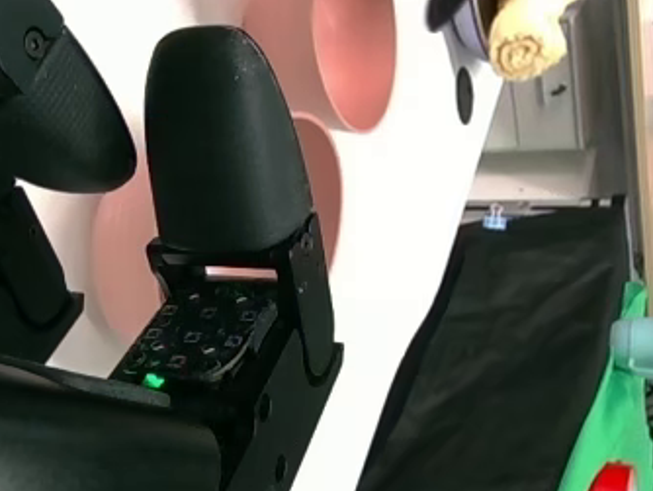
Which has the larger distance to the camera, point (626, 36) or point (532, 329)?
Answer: point (626, 36)
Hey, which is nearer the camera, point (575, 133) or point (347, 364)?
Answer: point (347, 364)
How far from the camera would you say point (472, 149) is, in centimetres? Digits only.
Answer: 83.8
